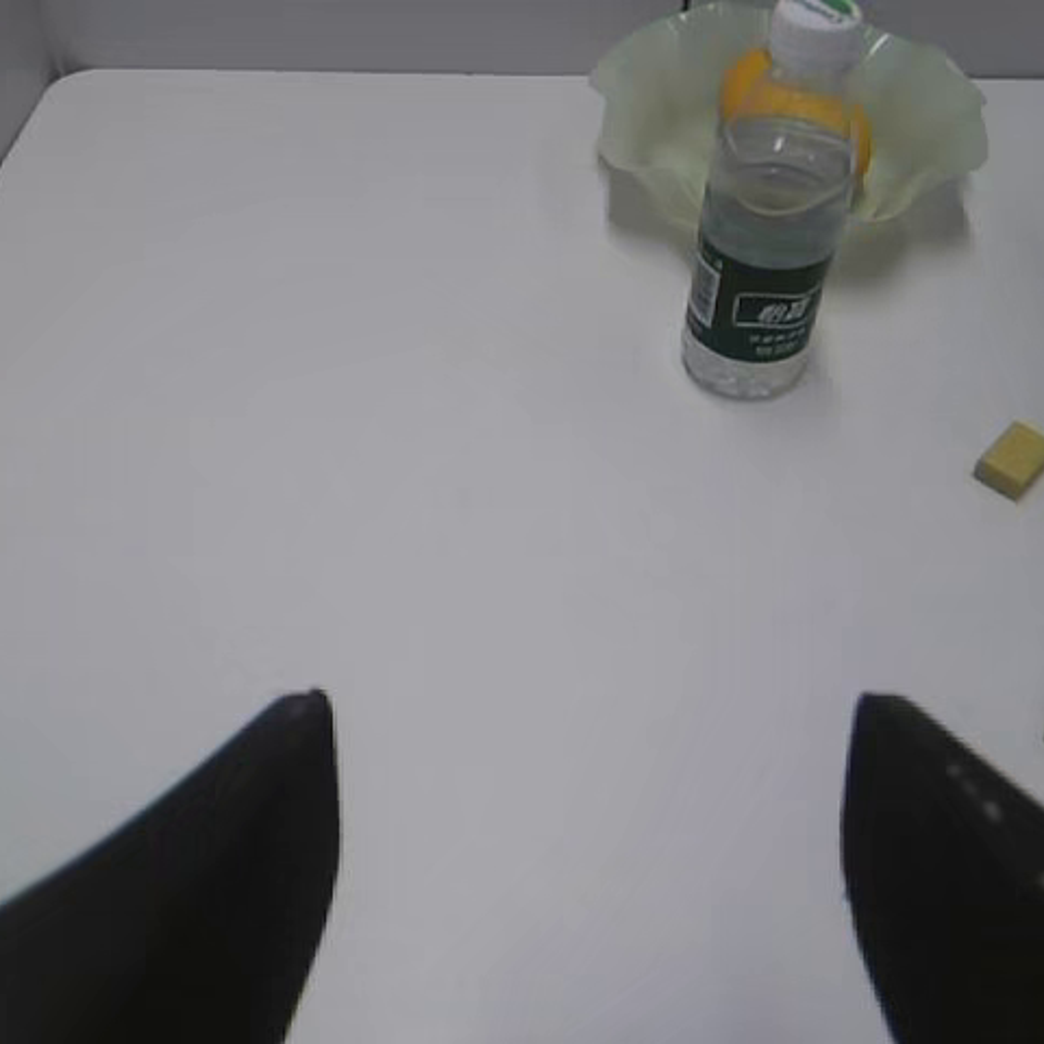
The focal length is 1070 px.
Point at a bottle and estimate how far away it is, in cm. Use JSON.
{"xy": [777, 196], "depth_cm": 42.3}
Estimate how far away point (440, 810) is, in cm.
36.4
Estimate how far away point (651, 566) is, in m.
0.434
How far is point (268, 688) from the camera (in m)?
0.394
